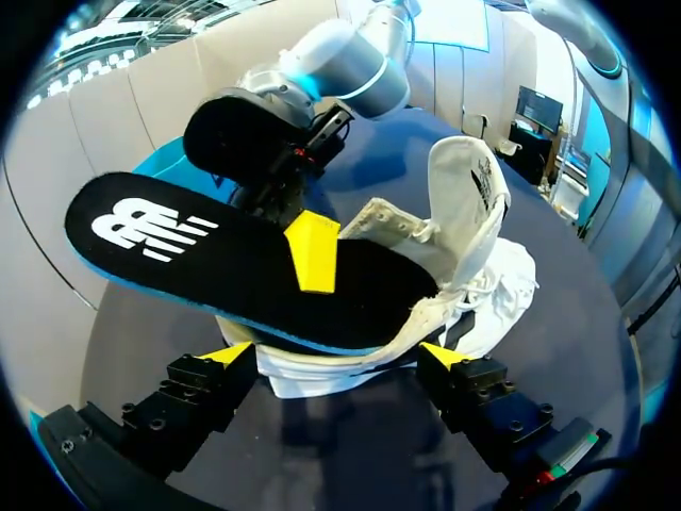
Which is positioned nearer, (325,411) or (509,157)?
(325,411)

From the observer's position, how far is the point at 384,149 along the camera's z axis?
469mm

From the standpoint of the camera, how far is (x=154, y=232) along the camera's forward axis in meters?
0.07

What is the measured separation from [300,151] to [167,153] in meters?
0.67

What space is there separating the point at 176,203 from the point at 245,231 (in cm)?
3.6

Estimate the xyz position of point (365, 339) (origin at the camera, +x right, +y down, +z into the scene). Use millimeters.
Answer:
(14, 42, 115)

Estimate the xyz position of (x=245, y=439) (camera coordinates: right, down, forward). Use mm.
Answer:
(-85, 161, 143)

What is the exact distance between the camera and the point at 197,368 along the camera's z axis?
0.209 ft

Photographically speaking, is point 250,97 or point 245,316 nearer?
point 245,316

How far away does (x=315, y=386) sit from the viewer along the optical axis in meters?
0.17

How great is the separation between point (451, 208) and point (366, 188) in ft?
0.83

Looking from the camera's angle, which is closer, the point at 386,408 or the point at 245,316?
the point at 245,316

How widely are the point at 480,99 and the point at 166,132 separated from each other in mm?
3155

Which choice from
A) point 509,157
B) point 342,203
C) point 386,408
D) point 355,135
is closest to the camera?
point 386,408

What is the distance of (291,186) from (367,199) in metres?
0.23

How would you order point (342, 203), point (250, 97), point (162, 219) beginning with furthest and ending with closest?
point (342, 203), point (250, 97), point (162, 219)

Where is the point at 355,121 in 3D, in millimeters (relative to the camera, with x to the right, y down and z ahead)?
(58, -465, 649)

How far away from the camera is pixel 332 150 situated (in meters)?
0.15

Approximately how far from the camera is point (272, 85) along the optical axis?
0.545 ft

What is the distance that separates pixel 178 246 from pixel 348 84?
225 mm

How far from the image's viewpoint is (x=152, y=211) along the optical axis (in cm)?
6.7

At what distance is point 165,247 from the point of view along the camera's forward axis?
0.07 meters

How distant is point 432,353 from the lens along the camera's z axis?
85 mm
